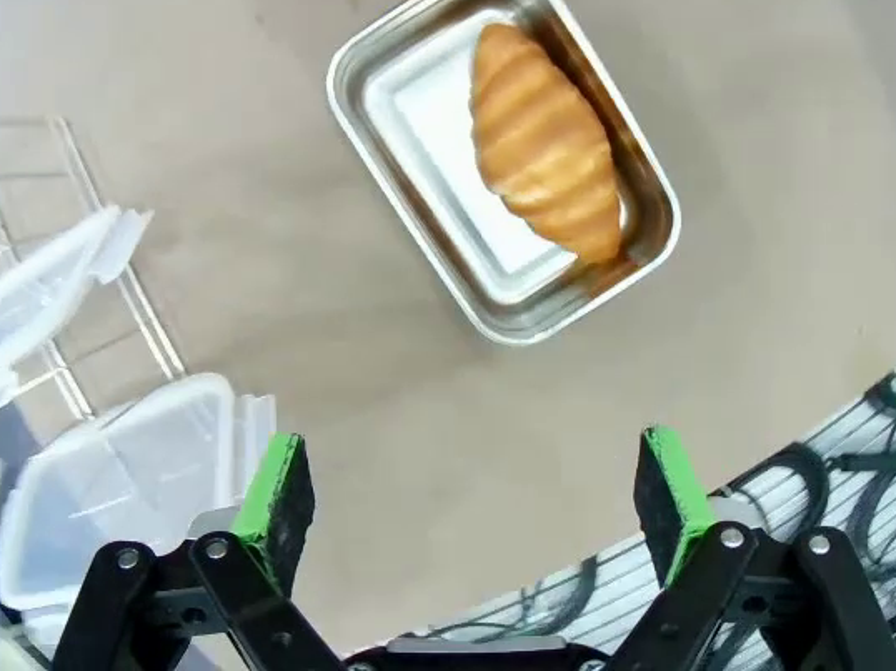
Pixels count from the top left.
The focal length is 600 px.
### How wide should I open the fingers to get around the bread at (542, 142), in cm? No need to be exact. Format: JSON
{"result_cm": 7}

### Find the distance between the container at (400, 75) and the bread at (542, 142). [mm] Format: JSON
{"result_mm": 96}

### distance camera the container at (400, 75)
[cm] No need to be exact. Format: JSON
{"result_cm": 34}

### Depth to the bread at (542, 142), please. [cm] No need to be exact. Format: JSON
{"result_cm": 31}

